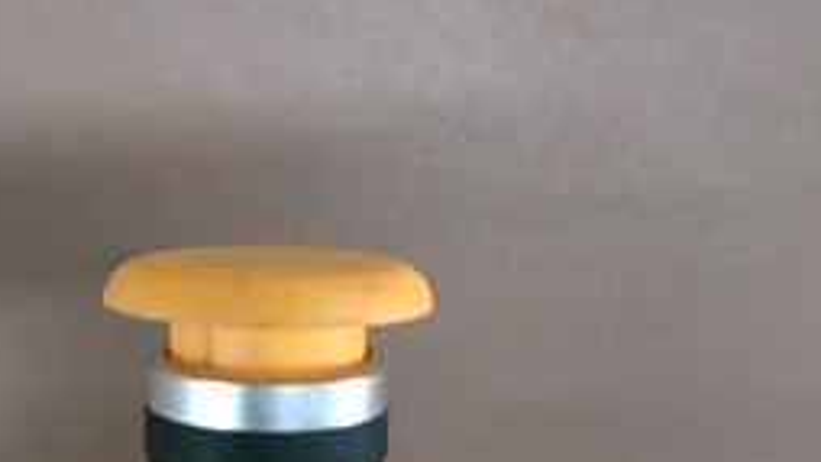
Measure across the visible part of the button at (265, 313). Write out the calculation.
Real size ≈ 3.9 cm
Edges: (117, 313), (428, 313)
Size in the image = 428 − 117 = 311 px
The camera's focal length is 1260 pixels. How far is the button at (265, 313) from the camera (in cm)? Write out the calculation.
Depth = focal length × real size / size in the image = 1260 × 3.9 / 311 = 15.8 cm
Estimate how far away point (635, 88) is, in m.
0.24
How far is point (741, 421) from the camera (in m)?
0.25
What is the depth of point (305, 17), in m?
0.23
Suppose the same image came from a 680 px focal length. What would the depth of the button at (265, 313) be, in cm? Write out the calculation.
Depth = focal length × real size / size in the image = 680 × 3.9 / 311 = 8.5 cm
